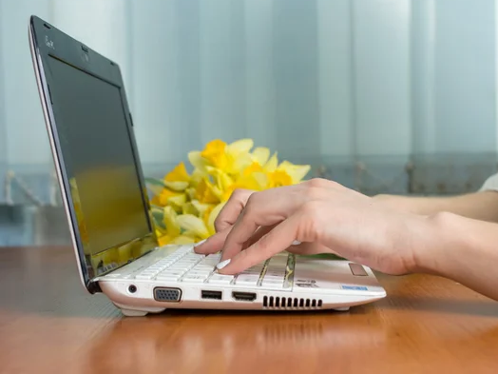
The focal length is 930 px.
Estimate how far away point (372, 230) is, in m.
0.539
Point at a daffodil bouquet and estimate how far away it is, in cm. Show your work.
Position in the image: (213, 187)
Edge pixels: (152, 217), (308, 166)
Apparent size = √((308 - 152)² + (217 - 166)²) = 164 px
Physical size ≈ 12.6 cm
Distance = focal length · physical size / apparent size = 930 · 12.6 / 164 = 71.5 cm
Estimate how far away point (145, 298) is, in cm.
52.6
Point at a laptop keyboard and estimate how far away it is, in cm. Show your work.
Position in the image: (207, 272)
Edge pixels: (139, 272), (291, 274)
Apparent size = √((291 - 139)² + (274 - 272)²) = 152 px
Physical size ≈ 9.1 cm
Distance = focal length · physical size / apparent size = 930 · 9.1 / 152 = 55.7 cm
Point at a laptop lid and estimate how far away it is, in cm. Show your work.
Position in the image: (92, 151)
Edge pixels: (43, 20), (121, 265)
Apparent size = √((121 - 43)² + (265 - 20)²) = 257 px
Physical size ≈ 16.0 cm
Distance = focal length · physical size / apparent size = 930 · 16.0 / 257 = 57.9 cm
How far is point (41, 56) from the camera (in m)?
0.531
